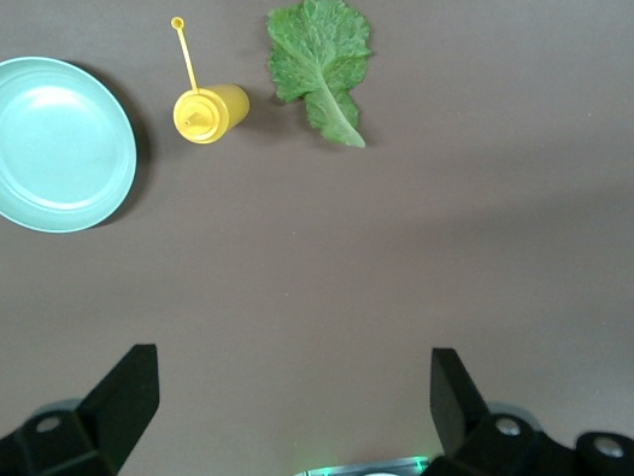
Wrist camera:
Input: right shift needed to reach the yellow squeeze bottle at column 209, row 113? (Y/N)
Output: N
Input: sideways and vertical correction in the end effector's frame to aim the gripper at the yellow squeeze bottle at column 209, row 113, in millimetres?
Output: left by 87 millimetres, up by 95 millimetres
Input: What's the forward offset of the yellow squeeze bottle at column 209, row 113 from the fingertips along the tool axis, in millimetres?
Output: around 238 millimetres
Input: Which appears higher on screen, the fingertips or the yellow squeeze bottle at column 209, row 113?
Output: the yellow squeeze bottle at column 209, row 113
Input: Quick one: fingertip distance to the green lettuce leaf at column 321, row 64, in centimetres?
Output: around 39.2 centimetres
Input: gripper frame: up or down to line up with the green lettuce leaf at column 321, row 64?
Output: up
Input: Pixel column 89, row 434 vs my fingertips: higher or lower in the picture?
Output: lower
